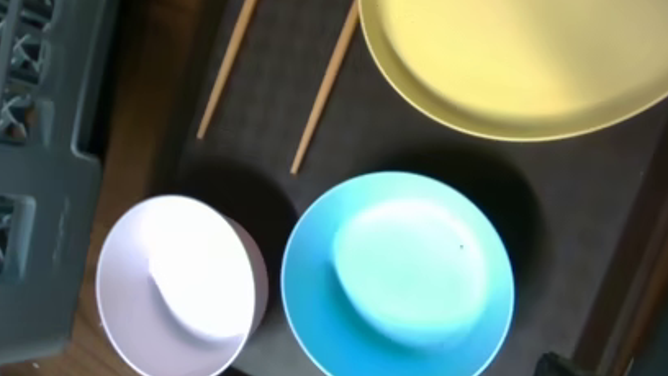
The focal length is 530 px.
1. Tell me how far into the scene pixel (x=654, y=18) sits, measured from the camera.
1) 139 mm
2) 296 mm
2
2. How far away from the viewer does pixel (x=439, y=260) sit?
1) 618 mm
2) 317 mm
2
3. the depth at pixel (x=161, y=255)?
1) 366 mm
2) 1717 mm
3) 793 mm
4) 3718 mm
1
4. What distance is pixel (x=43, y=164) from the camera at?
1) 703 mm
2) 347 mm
2
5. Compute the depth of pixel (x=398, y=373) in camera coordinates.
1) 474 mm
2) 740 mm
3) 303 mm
3
